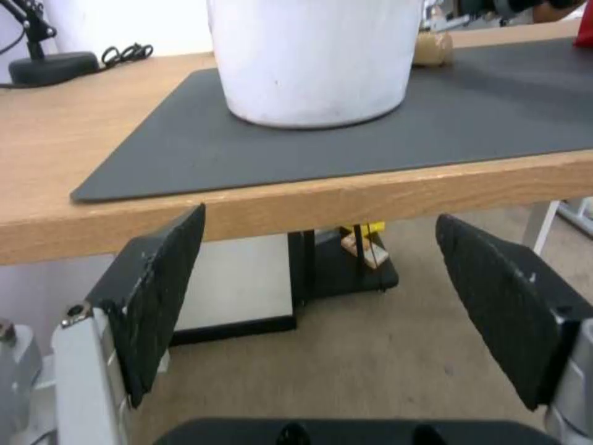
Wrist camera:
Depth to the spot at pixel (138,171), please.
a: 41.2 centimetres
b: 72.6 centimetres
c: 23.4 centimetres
c: 23.4 centimetres
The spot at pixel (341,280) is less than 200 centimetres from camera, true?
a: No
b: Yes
b: Yes
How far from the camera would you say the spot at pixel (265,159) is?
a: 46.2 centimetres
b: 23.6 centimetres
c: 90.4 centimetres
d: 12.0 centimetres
b: 23.6 centimetres
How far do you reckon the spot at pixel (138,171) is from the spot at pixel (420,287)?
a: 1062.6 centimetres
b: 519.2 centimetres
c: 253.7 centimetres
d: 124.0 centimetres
d: 124.0 centimetres
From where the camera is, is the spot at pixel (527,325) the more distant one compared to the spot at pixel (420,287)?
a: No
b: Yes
a: No
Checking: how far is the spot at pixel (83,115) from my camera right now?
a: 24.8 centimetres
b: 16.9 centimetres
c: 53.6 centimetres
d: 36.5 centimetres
d: 36.5 centimetres
